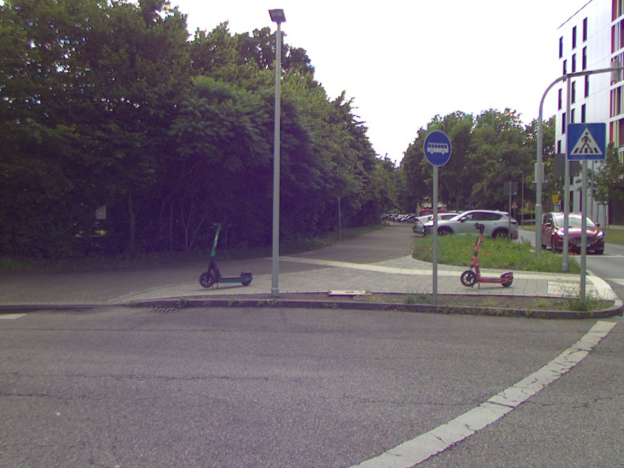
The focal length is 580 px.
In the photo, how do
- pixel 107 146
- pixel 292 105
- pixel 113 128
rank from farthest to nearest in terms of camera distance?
pixel 292 105 → pixel 113 128 → pixel 107 146

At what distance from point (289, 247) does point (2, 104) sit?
9.69m

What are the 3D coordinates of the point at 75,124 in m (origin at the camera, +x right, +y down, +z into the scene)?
(-6.32, -2.81, 14.90)

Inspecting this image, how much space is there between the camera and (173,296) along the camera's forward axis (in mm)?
10505

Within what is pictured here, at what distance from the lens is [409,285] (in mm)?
11609

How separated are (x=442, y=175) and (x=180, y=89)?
114 feet

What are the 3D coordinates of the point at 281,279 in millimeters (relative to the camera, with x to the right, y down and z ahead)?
(-698, 948, 12660)

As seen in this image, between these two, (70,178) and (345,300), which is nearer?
(345,300)

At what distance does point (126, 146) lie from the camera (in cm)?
1485

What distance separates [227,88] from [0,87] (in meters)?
5.90

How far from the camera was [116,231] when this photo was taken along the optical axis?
58.6 feet

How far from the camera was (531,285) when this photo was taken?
1183cm

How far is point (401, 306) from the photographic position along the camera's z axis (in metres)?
9.76

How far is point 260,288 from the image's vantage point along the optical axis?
11412 millimetres

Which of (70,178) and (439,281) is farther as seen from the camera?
(70,178)

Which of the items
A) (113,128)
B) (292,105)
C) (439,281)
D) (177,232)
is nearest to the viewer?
(439,281)

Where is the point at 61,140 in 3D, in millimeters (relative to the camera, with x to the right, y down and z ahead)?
(-6296, -2255, 14011)

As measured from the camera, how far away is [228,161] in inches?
632

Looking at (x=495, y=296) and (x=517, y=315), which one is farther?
(x=495, y=296)

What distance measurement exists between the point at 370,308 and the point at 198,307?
2914 mm

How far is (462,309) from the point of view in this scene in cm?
952

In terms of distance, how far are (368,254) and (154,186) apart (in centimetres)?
690

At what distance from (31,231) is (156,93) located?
17.2 feet
